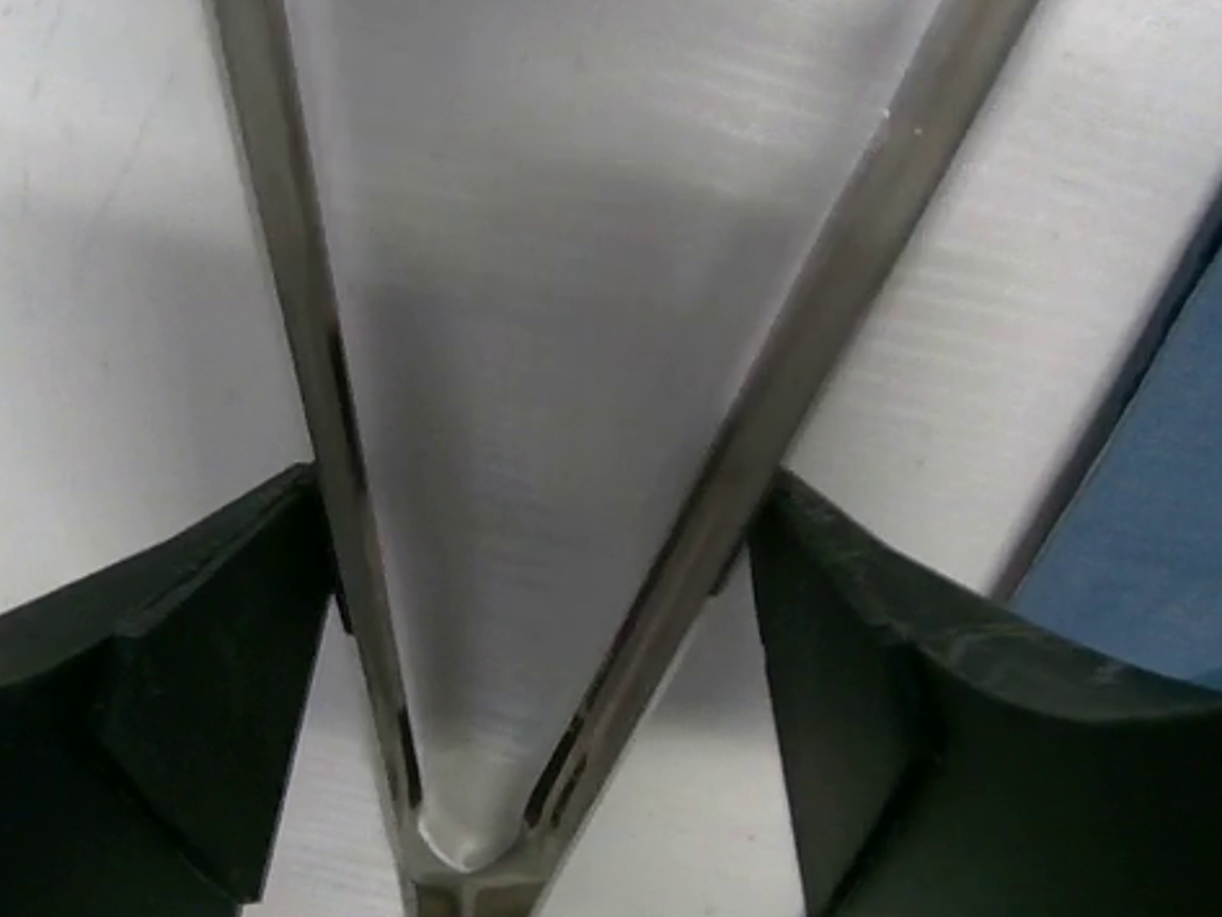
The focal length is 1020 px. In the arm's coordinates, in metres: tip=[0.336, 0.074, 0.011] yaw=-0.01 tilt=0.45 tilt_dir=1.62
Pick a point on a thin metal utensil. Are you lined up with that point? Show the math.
Thin metal utensil: pixel (471, 915)
Spot straight below the gripper: (538, 490)
Error right in the image ≈ -0.013 m
Error up in the image ≈ -0.092 m
Image right, in the arm's axes = (cos(yaw), sin(yaw)) = (cos(-0.01), sin(-0.01)) = (1.000, -0.010)
Image up, in the arm's axes = (-sin(yaw), cos(yaw)) = (0.010, 1.000)
Move = error right × image right + error up × image up = -0.013 × (1.000, -0.010) + (-0.092) × (0.010, 1.000) = (-0.014, -0.092) m
New position = tip + move = (0.336, 0.074) + (-0.014, -0.092) = (0.322, -0.018) m
Length of the move = √((-0.014)² + (-0.092)²) = 0.093 m
Lined up (within 0.02 m)? 0.093 ≥ 0.02, so no
